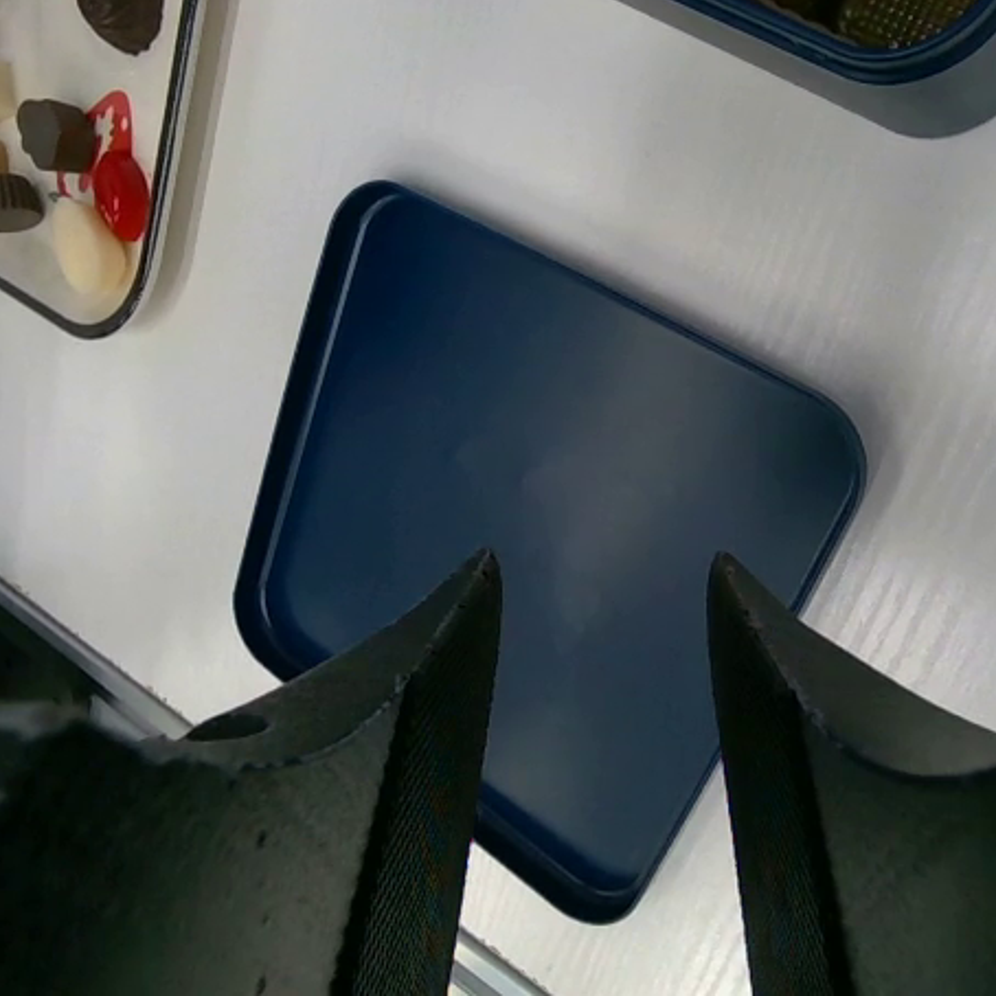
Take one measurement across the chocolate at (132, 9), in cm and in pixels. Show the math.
Real span: about 2.8 cm
Edges: (80, 9), (163, 9)
Span in the image = 163 - 80 = 83 px
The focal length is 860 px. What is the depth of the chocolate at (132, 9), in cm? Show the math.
Distance from the camera = focal length * real span / span in the image = 860 * 2.8 / 83 = 29.0 cm
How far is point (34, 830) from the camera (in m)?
0.03
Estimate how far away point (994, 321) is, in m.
0.20
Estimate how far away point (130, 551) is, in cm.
36.9
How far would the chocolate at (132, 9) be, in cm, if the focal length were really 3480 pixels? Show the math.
Distance from the camera = focal length * real span / span in the image = 3480 * 2.8 / 83 = 117.4 cm
